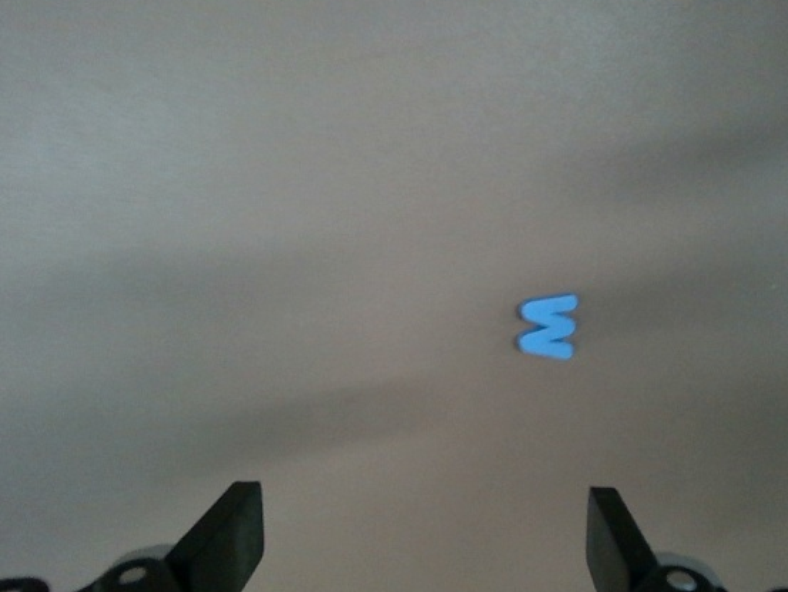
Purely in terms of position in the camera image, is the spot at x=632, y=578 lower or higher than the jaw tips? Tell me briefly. The spot at x=632, y=578 is lower in the camera image.
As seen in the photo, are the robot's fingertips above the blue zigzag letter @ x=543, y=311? No.
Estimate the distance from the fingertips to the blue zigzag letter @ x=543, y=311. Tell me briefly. 174 millimeters in a straight line.
